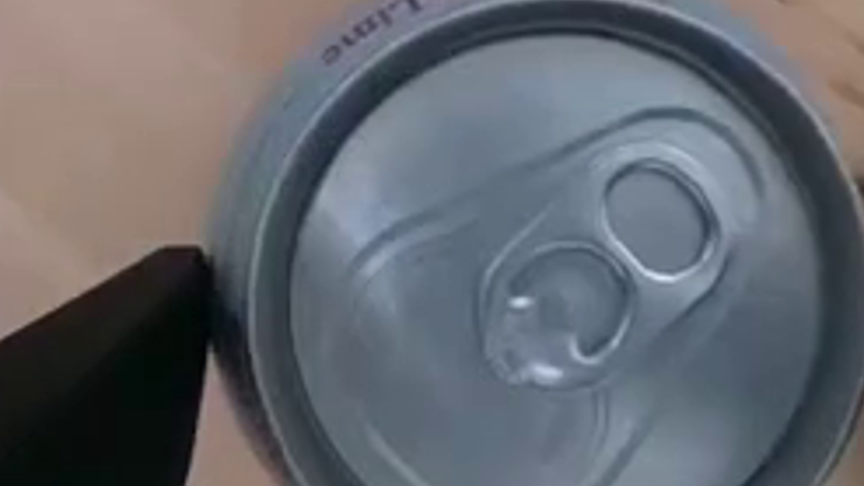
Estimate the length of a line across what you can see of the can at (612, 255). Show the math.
Real size: about 5.7 cm
Edges: (242, 418), (838, 157)
Apparent size = sqrt((838 - 242)^2 + (418 - 157)^2) = 651 px
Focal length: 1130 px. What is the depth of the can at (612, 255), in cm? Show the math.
Depth = focal length * real size / apparent size = 1130 * 5.7 / 651 = 9.9 cm
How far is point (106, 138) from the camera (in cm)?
20.8
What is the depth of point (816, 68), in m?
0.212
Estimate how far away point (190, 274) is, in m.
0.098
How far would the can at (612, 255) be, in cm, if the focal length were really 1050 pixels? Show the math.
Depth = focal length * real size / apparent size = 1050 * 5.7 / 651 = 9.2 cm
